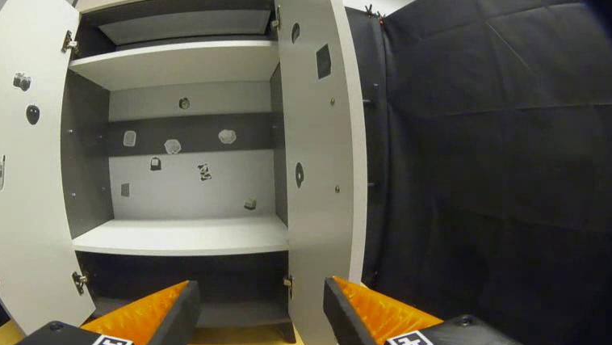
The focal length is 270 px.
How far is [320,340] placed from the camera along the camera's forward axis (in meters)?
0.306

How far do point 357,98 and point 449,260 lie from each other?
2.921 feet

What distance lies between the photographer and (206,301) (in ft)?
1.676

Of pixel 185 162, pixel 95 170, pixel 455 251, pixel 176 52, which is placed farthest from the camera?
pixel 455 251

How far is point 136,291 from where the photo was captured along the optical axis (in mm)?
489

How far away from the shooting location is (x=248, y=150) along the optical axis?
701 millimetres

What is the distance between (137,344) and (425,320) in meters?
0.123

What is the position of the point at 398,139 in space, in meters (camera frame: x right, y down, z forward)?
(0.419, -0.162, 1.094)

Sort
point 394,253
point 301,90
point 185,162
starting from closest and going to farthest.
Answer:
point 301,90 < point 185,162 < point 394,253

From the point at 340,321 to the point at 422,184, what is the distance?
96.9 centimetres

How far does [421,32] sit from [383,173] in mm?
750

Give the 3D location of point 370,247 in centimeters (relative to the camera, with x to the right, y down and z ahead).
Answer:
(30.8, 38.9, 112.3)

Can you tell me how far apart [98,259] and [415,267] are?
44.04 inches

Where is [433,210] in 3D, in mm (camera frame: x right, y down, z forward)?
(506, 166, 909)

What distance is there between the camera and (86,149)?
1.498ft

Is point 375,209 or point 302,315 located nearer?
point 302,315

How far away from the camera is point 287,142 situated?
0.450m

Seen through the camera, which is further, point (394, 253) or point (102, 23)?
point (394, 253)

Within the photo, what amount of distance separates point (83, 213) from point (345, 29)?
650 mm

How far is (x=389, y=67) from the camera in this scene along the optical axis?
43.96 inches

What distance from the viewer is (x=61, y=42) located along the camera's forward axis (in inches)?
10.84

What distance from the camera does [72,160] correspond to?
389 millimetres
